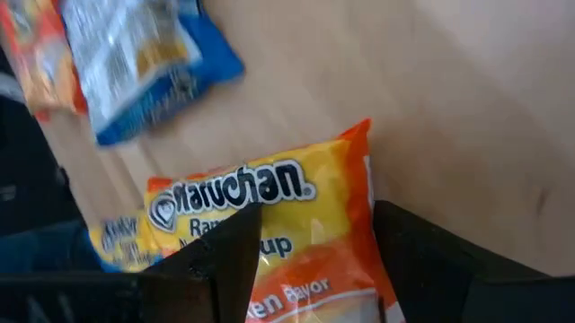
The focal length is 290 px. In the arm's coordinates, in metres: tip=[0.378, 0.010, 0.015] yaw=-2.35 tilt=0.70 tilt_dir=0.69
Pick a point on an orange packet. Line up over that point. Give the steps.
Orange packet: pixel (287, 238)
Where the gripper would land: (316, 212)
Offset right in the picture ≈ -0.007 m
Offset up in the picture ≈ -0.010 m
Picture right, in the arm's axes = (cos(yaw), sin(yaw)) = (cos(-2.35), sin(-2.35)) = (-0.703, -0.711)
Picture up, in the arm's axes = (-sin(yaw), cos(yaw)) = (0.711, -0.703)
Move = offset right × picture right + offset up × picture up = -0.007 × (-0.703, -0.711) + (-0.010) × (0.711, -0.703) = (-0.002, 0.012) m
Target = tip + move = (0.378, 0.010) + (-0.002, 0.012) = (0.376, 0.022) m
Length of the move = √((-0.002)² + 0.012²) = 0.012 m
Lined up to begin with (within 0.02 m)? 0.012 < 0.02, so yes
